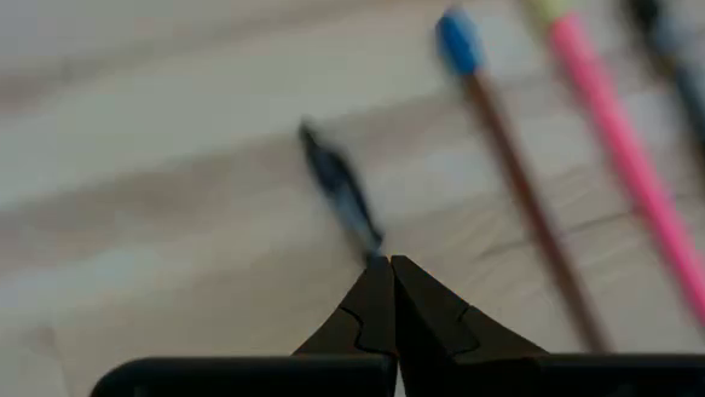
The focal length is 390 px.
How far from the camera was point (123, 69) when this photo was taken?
15.5cm

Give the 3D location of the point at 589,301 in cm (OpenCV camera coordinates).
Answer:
(10.1, 4.4, 16.7)

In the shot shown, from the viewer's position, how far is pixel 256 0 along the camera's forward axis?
16.0cm

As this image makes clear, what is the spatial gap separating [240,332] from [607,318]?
0.155 metres

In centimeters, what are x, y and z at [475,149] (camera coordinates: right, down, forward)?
(5.2, -2.1, 16.5)

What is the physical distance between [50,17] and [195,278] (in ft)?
0.388

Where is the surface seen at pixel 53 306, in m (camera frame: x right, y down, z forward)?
(-0.116, 0.042, 0.150)

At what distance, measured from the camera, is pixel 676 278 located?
17.0cm

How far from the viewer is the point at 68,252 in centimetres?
15.1

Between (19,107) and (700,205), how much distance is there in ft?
0.943

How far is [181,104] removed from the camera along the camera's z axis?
0.156 metres

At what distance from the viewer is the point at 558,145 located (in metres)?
0.168

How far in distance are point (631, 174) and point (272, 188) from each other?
15.4 cm

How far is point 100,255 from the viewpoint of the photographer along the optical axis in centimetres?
15.2

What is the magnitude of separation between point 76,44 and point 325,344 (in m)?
0.164

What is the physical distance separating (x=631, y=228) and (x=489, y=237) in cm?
6.4

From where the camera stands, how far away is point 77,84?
15.3cm

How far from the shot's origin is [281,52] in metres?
0.160
